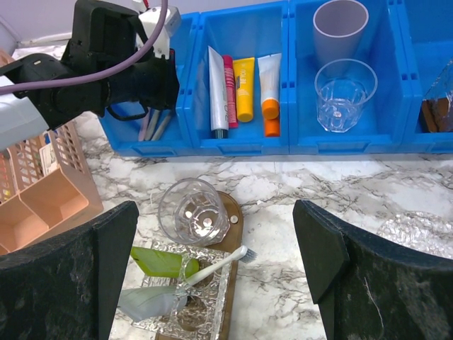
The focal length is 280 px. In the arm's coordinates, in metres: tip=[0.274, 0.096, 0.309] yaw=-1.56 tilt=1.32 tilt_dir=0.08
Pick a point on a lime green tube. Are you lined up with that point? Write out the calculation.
Lime green tube: at (158, 263)
Spot straight below the gripper: (269, 265)
Offset right in the picture ≈ -0.104 m
Offset up in the picture ≈ -0.011 m
Picture right, in the arm's axes = (cos(yaw), sin(yaw)) = (cos(-1.56), sin(-1.56)) = (0.011, -1.000)
Picture up, in the arm's axes = (-sin(yaw), cos(yaw)) = (1.000, 0.011)
Move = offset right × picture right + offset up × picture up = -0.104 × (0.011, -1.000) + (-0.011) × (1.000, 0.011) = (-0.012, 0.104) m
Target = tip + move = (0.274, 0.096) + (-0.012, 0.104) = (0.262, 0.200) m
Distance to move = √((-0.012)² + 0.104²) = 0.105 m
Lined up (within 0.02 m)? 0.105 ≥ 0.02, so no
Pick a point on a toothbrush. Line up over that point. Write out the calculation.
Toothbrush: at (244, 254)
Spot straight below the gripper: (269, 265)
Offset right in the picture ≈ -0.008 m
Offset up in the picture ≈ -0.008 m (measured parallel to the ground, though from here the point appears above the landing spot)
Picture right, in the arm's axes = (cos(yaw), sin(yaw)) = (cos(-1.56), sin(-1.56)) = (0.011, -1.000)
Picture up, in the arm's axes = (-sin(yaw), cos(yaw)) = (1.000, 0.011)
Move = offset right × picture right + offset up × picture up = -0.008 × (0.011, -1.000) + (-0.008) × (1.000, 0.011) = (-0.008, 0.008) m
Target = tip + move = (0.274, 0.096) + (-0.008, 0.008) = (0.266, 0.104) m
Distance to move = √((-0.008)² + 0.008²) = 0.011 m
Lined up before the move (within 0.02 m)? 0.011 < 0.02, so yes
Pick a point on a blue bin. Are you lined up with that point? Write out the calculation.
Blue bin: at (250, 31)
Spot straight below the gripper: (269, 265)
Offset right in the picture ≈ 0.003 m
Offset up in the picture ≈ 0.390 m
Picture right, in the arm's axes = (cos(yaw), sin(yaw)) = (cos(-1.56), sin(-1.56)) = (0.011, -1.000)
Picture up, in the arm's axes = (-sin(yaw), cos(yaw)) = (1.000, 0.011)
Move = offset right × picture right + offset up × picture up = 0.003 × (0.011, -1.000) + 0.390 × (1.000, 0.011) = (0.390, 0.001) m
Target = tip + move = (0.274, 0.096) + (0.390, 0.001) = (0.664, 0.097) m
Distance to move = √(0.390² + 0.001²) = 0.390 m
Lined up (within 0.02 m)? 0.390 ≥ 0.02, so no
